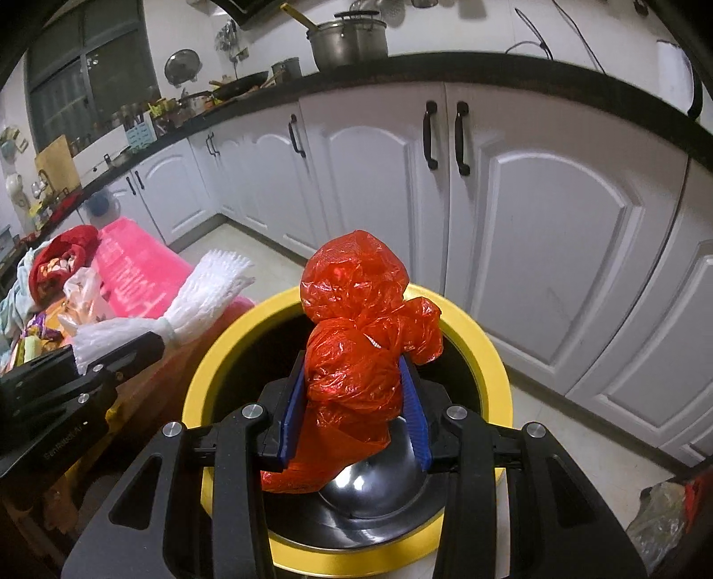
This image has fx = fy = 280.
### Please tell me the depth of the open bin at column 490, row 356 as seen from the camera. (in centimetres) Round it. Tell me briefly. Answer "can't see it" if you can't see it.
The open bin at column 490, row 356 appears at a camera distance of 19 centimeters.

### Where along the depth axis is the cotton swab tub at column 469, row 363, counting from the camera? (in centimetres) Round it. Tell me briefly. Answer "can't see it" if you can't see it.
can't see it

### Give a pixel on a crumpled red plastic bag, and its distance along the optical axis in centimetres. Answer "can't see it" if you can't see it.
column 357, row 330, 11 centimeters

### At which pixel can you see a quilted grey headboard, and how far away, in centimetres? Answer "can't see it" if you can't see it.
can't see it

